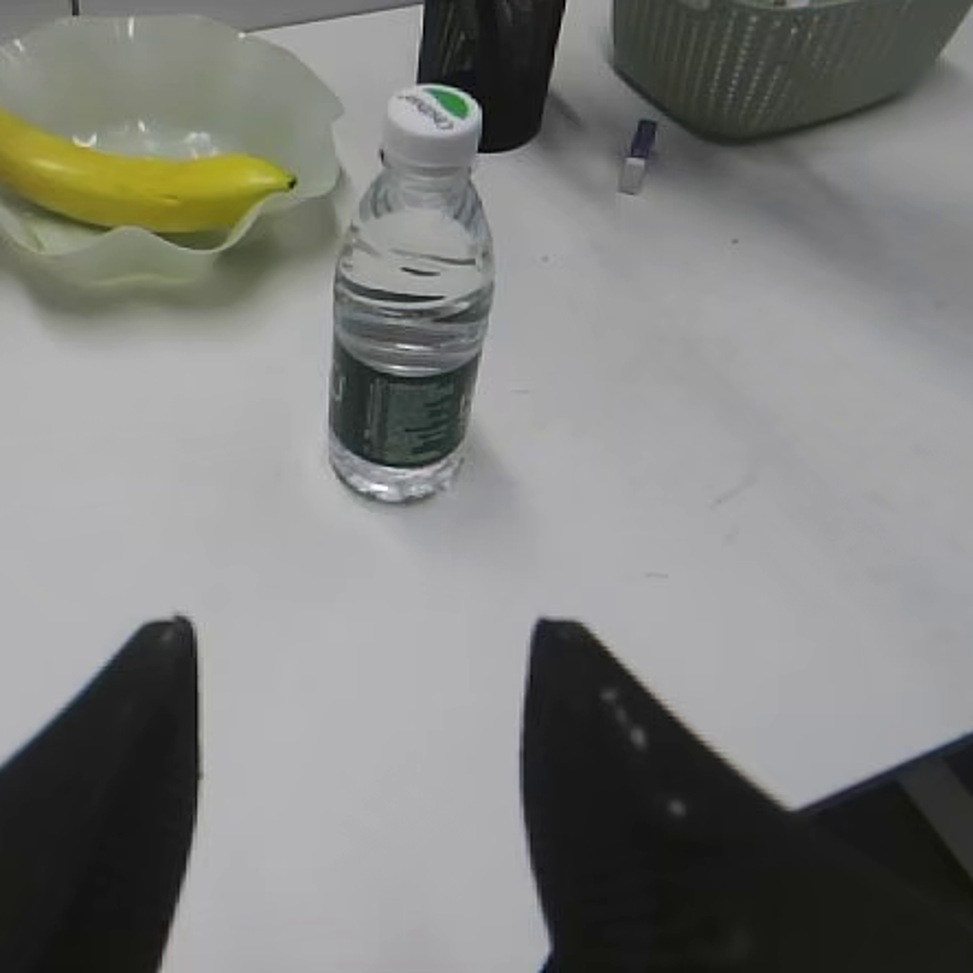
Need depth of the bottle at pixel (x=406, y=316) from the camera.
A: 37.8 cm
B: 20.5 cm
A
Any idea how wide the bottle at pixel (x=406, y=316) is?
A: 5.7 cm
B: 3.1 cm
A
